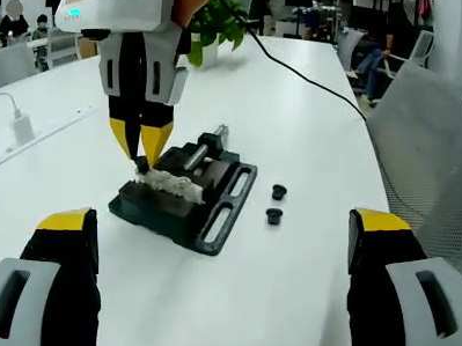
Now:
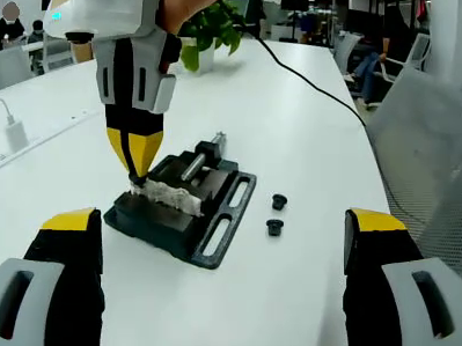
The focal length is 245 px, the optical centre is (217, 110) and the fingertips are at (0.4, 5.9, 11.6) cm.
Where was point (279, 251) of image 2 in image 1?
[279, 239]
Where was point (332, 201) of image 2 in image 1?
[333, 195]
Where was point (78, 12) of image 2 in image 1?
[100, 8]
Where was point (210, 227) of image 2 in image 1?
[211, 215]
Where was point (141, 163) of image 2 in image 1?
[154, 153]
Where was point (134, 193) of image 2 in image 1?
[139, 182]
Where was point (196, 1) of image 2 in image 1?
out of view
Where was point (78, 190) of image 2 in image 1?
[81, 183]
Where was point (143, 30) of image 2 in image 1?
[161, 26]
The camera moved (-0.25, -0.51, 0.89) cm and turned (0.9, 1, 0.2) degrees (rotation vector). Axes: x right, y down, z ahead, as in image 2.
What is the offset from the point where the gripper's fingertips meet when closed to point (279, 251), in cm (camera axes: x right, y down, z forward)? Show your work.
Same point in image 1: (279, 239)
Lens distortion: too large to triangulate
Estimated depth ≈ 21.8 cm
Right of the camera ≈ 6.5 cm
Down from the camera ≈ 14.6 cm
From the fingertips = (right, down, depth) - fingertips = (6.5, 14.6, 21.8) - (0.4, 5.9, 11.6) = (6.1, 8.7, 10.2) cm
Is that point where the fingertips would close? no
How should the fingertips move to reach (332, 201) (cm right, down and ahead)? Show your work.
Same point in image 1: (333, 195)
Lens distortion: too large to triangulate
Estimated depth ≈ 28.4 cm
Right of the camera ≈ 15.4 cm
Down from the camera ≈ 12.1 cm
From the fingertips = (right, down, depth) - fingertips = (15.4, 12.1, 28.4) - (0.4, 5.9, 11.6) = (15.0, 6.2, 16.8) cm
Is that point where the fingertips would close? no
